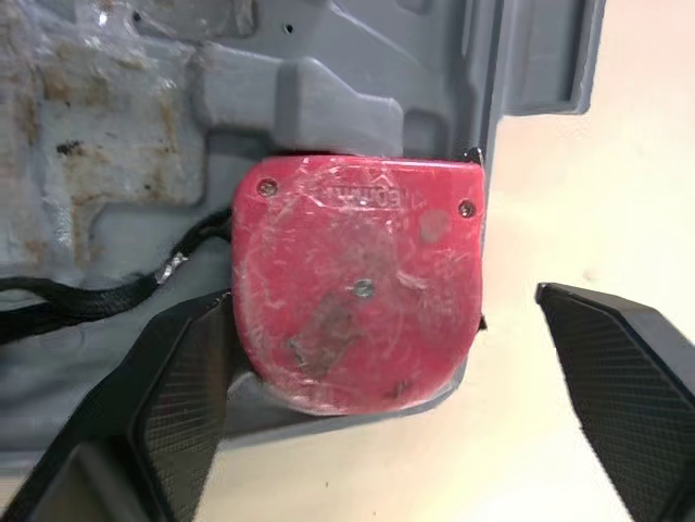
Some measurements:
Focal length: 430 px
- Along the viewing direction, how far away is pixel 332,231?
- about 89 mm
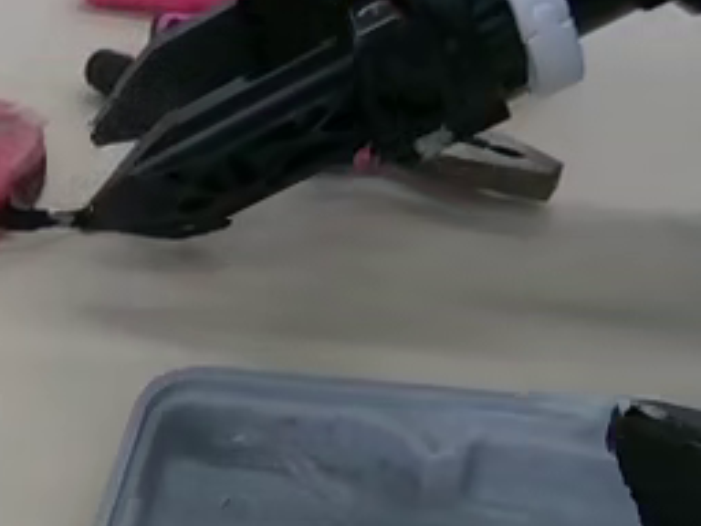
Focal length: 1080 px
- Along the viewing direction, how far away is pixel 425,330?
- about 271 mm
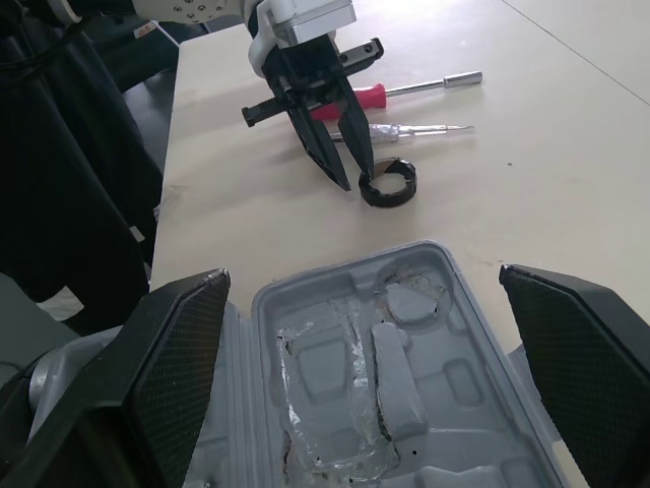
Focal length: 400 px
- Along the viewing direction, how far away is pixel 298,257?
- about 282 mm
